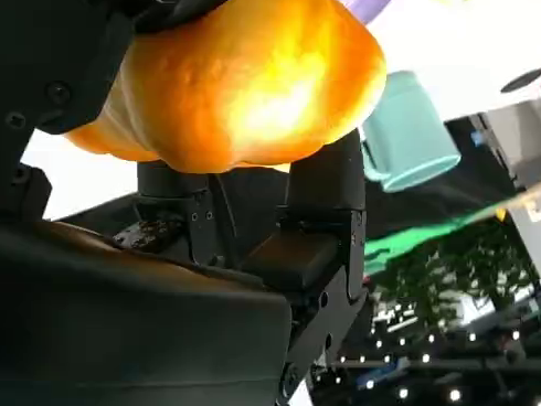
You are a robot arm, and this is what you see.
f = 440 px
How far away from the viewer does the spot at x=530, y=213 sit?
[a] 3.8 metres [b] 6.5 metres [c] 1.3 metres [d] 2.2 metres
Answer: [d] 2.2 metres
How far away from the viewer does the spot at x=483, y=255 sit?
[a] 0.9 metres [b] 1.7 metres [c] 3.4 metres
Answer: [c] 3.4 metres
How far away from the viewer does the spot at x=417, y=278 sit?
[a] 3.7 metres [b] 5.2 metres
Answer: [a] 3.7 metres
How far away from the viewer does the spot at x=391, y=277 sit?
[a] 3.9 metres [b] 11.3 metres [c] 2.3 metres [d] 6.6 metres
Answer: [a] 3.9 metres
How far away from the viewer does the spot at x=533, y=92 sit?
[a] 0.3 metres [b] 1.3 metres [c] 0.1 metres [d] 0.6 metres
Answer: [d] 0.6 metres
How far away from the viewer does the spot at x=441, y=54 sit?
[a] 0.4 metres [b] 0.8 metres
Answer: [a] 0.4 metres
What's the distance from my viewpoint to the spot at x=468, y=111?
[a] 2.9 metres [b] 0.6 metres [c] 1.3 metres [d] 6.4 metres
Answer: [b] 0.6 metres
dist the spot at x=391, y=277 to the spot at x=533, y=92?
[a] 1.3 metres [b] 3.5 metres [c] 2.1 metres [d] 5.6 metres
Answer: [b] 3.5 metres
